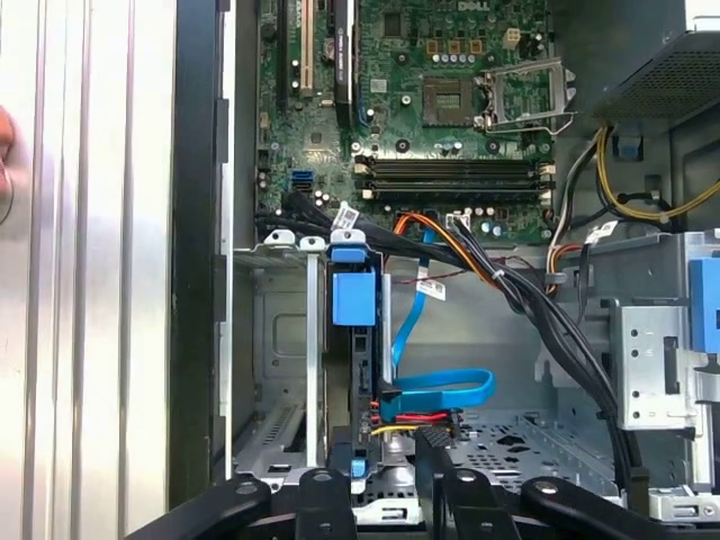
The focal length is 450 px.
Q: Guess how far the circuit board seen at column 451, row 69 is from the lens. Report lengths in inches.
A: approx. 14.7 in
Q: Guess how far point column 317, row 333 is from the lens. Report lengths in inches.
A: approx. 8.9 in
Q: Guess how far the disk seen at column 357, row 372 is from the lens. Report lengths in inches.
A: approx. 8.9 in
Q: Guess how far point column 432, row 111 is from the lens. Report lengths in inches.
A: approx. 14.6 in
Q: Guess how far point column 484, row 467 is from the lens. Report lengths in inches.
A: approx. 11.0 in
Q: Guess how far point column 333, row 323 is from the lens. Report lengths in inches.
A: approx. 8.7 in
